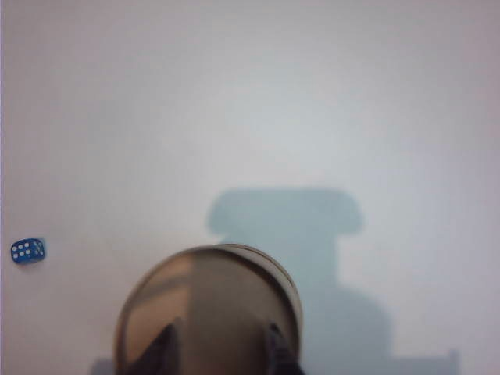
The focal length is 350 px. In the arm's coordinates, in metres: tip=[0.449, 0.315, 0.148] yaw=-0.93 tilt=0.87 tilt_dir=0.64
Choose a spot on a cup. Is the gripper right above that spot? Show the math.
Cup: pixel (226, 312)
Going straight down, the gripper lands at: (223, 323)
Error right in the picture ≈ 0.001 m
Error up in the picture ≈ 0.003 m
Picture right, in the arm's axes = (cos(yaw), sin(yaw)) = (cos(-0.93), sin(-0.93)) = (0.598, -0.802)
Picture up, in the arm's axes = (-sin(yaw), cos(yaw)) = (0.802, 0.598)
Move = error right × picture right + error up × picture up = 0.001 × (0.598, -0.802) + 0.003 × (0.802, 0.598) = (0.003, 0.001) m
Target = tip + move = (0.449, 0.315) + (0.003, 0.001) = (0.452, 0.316) m
Distance to move = √(0.003² + 0.001²) = 0.003 m
Lined up (within 0.02 m)? 0.003 < 0.02, so yes
